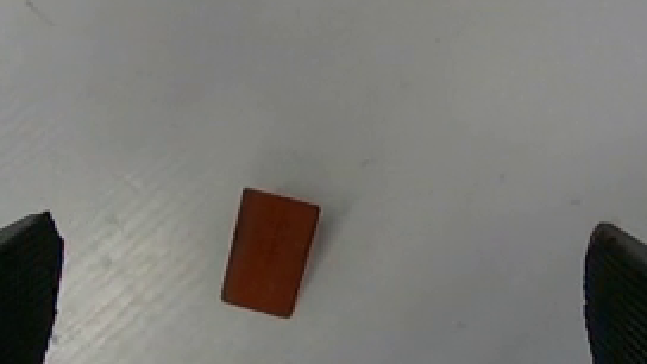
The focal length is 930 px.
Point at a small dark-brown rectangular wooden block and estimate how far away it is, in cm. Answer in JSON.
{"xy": [274, 227], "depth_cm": 35.4}
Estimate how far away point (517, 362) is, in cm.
38.3
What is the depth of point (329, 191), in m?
0.39
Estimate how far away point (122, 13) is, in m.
0.40
